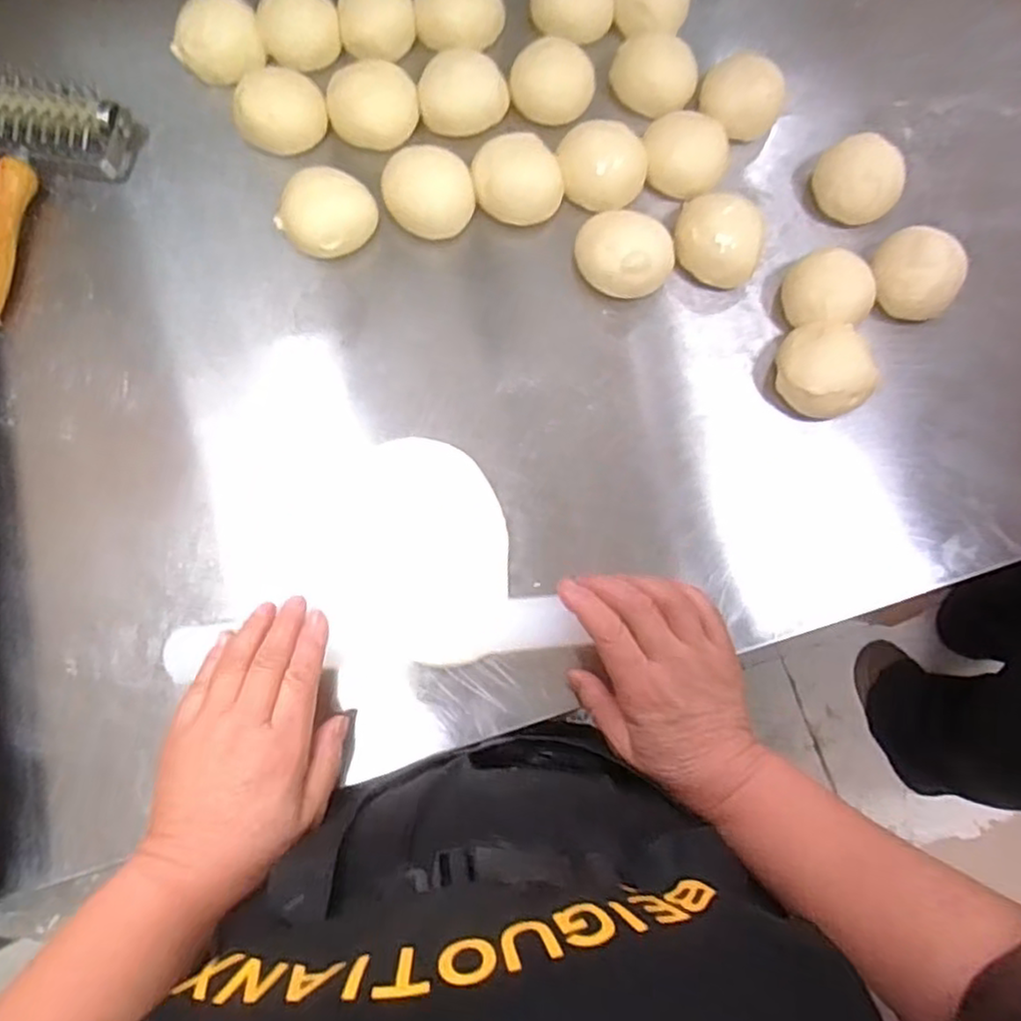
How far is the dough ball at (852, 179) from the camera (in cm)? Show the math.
Opposite edges: (809, 180), (906, 179)
Real span ≈ 7.5 cm
Apparent span = √((906 − 809)² + (180 − 179)²) = 97 px
Focal length ≈ 700 px
Depth = focal length × real span / apparent span = 700 × 7.5 / 97 = 54.1 cm
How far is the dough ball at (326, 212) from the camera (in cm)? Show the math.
Opposite edges: (273, 217), (379, 217)
Real span ≈ 7.5 cm
Apparent span = 379 − 273 = 106 px
Depth = focal length × real span / apparent span = 700 × 7.5 / 106 = 49.5 cm
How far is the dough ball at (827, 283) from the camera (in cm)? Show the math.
Opposite edges: (779, 289), (876, 289)
Real span ≈ 7.1 cm
Apparent span = 876 − 779 = 97 px
Depth = focal length × real span / apparent span = 700 × 7.1 / 97 = 51.2 cm
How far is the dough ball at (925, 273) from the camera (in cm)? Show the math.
Opposite edges: (870, 264), (969, 264)
Real span ≈ 7.3 cm
Apparent span = 969 − 870 = 99 px
Depth = focal length × real span / apparent span = 700 × 7.3 / 99 = 51.6 cm
